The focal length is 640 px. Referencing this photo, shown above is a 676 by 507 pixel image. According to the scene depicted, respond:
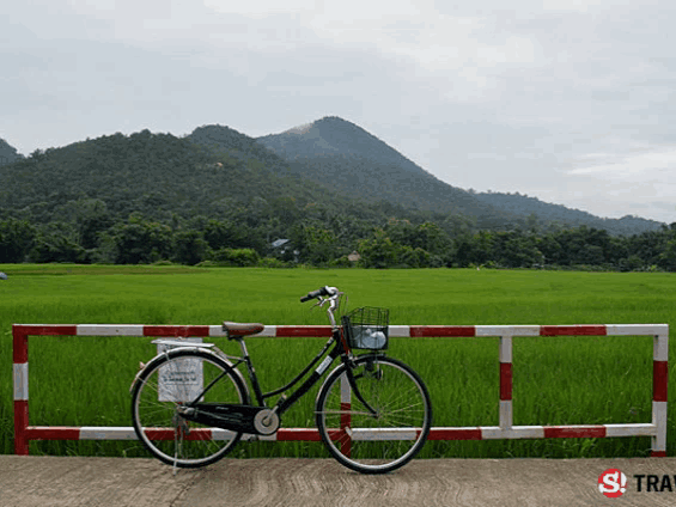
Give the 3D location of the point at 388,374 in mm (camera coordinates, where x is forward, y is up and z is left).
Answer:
(4563, -874, -361)

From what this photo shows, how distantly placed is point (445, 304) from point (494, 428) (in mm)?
14914

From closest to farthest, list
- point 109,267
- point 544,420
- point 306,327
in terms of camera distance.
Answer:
1. point 306,327
2. point 544,420
3. point 109,267

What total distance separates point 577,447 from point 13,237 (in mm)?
74281

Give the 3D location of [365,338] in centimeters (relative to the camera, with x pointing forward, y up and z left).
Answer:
(442, -60, -19)

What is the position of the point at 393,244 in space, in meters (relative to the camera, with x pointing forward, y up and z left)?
(79.13, 1.11, -6.87)

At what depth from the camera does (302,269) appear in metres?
63.6

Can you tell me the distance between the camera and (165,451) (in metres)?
4.81

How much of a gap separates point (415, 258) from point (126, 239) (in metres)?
33.7

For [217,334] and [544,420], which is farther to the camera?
[544,420]

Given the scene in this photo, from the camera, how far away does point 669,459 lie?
16.0ft

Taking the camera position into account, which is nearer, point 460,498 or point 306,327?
point 460,498

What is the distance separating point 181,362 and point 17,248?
73.3 m

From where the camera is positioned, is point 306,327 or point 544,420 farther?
point 544,420

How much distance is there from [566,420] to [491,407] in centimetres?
69

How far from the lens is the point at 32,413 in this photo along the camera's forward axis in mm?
5789

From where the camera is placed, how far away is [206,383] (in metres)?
4.79

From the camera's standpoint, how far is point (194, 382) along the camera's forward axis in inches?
184

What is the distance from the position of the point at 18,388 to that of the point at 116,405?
118 cm

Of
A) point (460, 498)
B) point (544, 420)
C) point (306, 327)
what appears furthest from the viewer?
point (544, 420)

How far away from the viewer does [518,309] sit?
60.3ft

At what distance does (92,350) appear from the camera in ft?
30.2

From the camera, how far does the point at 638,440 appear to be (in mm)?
5365
